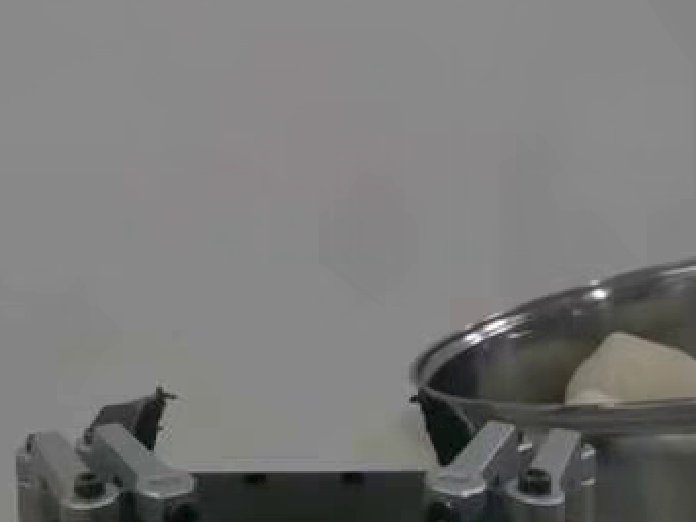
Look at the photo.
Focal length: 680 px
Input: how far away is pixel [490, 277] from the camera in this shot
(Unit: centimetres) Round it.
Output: Close to 64 centimetres.
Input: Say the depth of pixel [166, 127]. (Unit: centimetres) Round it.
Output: 59 centimetres.
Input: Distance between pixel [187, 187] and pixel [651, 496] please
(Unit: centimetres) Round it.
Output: I'd say 46 centimetres.
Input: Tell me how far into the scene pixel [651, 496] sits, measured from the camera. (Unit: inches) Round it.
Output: Maybe 9 inches.
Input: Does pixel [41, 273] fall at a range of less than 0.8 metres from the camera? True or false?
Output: true
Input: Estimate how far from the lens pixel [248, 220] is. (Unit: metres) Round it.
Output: Approximately 0.60 metres.
